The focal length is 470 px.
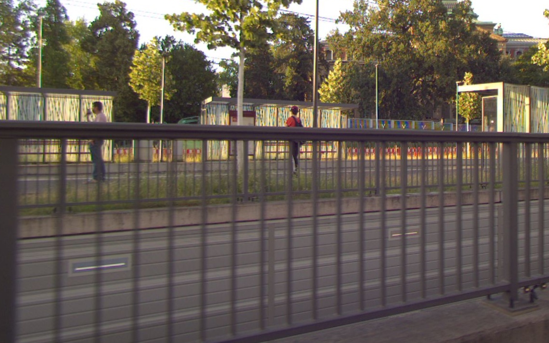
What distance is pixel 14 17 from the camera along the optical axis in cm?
6222

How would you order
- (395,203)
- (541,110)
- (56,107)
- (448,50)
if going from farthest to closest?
(448,50) → (56,107) → (541,110) → (395,203)

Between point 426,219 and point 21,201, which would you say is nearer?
point 21,201

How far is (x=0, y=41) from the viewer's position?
2320 inches

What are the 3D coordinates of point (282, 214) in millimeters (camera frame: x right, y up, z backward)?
(147, -653, -7733)

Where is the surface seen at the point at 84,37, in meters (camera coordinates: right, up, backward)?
(-23.05, 16.03, -61.63)

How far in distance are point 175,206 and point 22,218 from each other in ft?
5.96

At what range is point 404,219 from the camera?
28.0 feet

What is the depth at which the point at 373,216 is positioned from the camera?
8301 millimetres

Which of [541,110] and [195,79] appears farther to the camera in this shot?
[195,79]

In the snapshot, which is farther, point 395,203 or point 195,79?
point 195,79

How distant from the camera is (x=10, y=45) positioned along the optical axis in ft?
220

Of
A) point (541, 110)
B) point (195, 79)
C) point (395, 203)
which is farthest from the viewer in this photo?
point (195, 79)

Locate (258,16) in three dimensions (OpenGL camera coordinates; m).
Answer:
(-0.29, 2.71, -8.58)

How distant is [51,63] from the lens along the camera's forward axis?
5747 centimetres

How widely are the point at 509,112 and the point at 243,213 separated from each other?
10074 mm

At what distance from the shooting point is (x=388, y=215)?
8.33m

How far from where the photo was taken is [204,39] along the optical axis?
963 centimetres

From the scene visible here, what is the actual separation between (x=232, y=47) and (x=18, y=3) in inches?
2457

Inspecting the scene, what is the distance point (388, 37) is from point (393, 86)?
1272 centimetres

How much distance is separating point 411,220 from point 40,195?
20.3 ft

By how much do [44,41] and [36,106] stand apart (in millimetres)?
43670

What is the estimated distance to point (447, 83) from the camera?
5687 centimetres
